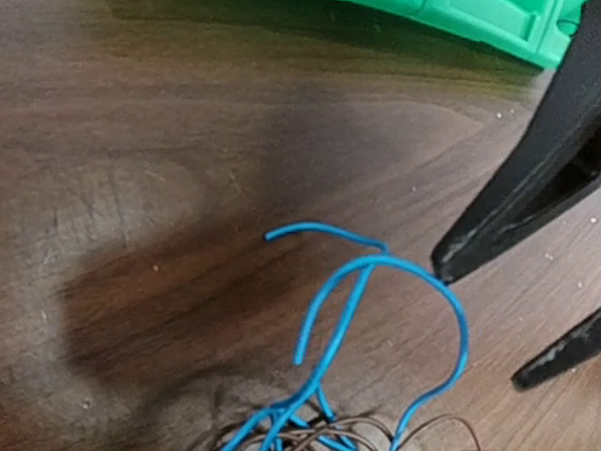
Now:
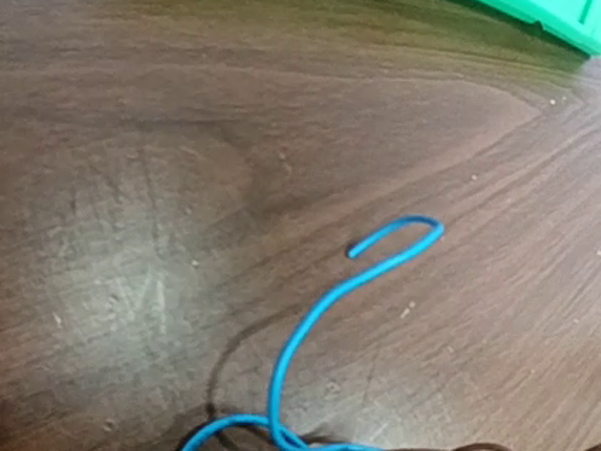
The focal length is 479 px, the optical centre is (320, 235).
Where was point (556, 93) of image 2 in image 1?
[503, 106]
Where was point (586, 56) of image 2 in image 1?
[537, 68]
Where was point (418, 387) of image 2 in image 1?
[359, 376]
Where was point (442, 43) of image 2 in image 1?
[385, 67]
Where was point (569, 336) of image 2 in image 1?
[513, 333]
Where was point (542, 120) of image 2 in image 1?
[486, 133]
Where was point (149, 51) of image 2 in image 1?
[117, 89]
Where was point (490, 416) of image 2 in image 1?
[432, 404]
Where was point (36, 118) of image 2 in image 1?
[23, 149]
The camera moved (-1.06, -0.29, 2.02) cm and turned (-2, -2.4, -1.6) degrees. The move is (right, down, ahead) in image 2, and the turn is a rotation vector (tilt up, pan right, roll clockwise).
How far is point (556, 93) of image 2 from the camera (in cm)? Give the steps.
Match in image 1: (503, 106)
Lens distortion: too large to triangulate
Depth ≈ 25.7 cm
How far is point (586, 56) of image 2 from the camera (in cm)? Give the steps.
Match in image 1: (537, 68)
Lens distortion: too large to triangulate
Depth ≈ 32.5 cm
